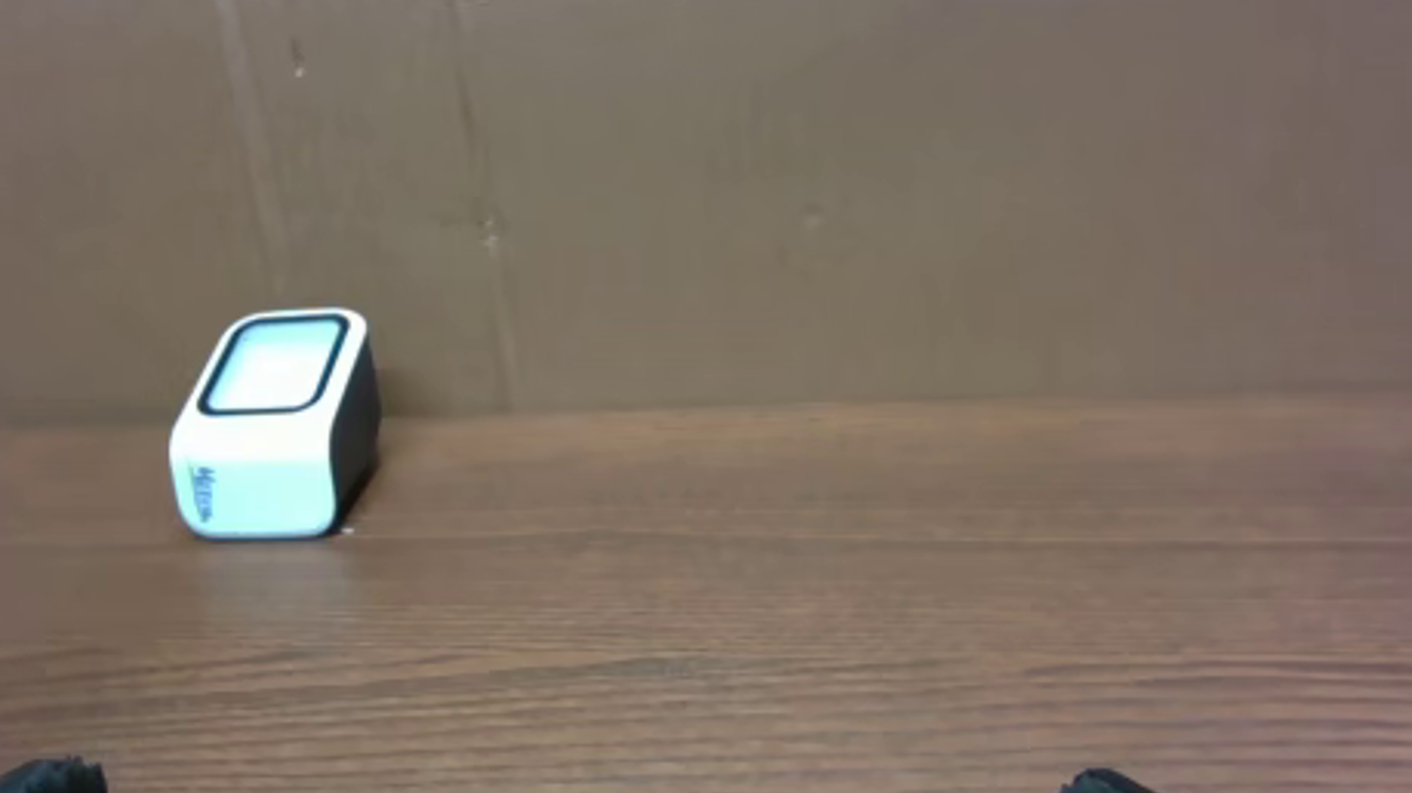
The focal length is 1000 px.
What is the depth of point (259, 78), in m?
0.591
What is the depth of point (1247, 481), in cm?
48.4
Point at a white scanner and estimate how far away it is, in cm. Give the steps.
Position in the image: (272, 428)
Edge pixels: (173, 424), (379, 424)
Span in pixels = 379 − 173 = 206 px
Real span ≈ 11.1 cm
Distance from the camera = focal length × real span / span in pixels = 1000 × 11.1 / 206 = 53.9 cm
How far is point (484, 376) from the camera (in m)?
0.648
